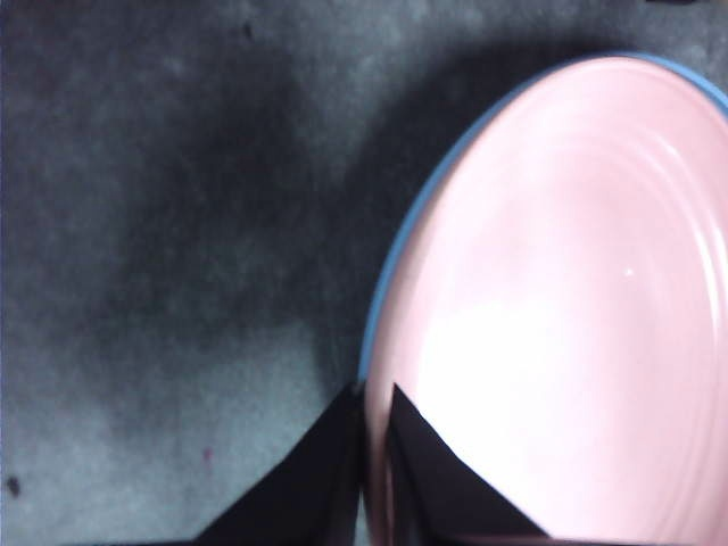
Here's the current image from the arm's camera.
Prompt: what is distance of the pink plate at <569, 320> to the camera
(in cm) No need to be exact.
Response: 18cm.

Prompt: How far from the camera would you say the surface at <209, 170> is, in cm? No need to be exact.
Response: 13cm.

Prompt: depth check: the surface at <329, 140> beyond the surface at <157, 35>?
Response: Yes.

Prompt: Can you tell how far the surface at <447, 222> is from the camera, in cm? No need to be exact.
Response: 14cm.

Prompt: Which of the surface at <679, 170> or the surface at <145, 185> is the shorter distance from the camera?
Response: The surface at <145, 185>.

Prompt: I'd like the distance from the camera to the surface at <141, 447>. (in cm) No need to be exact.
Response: 13cm.

